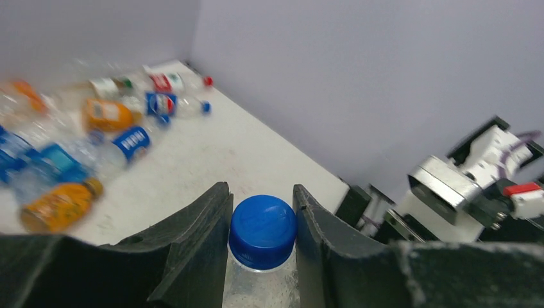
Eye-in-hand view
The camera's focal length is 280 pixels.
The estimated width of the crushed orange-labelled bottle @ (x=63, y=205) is 6.2 centimetres.
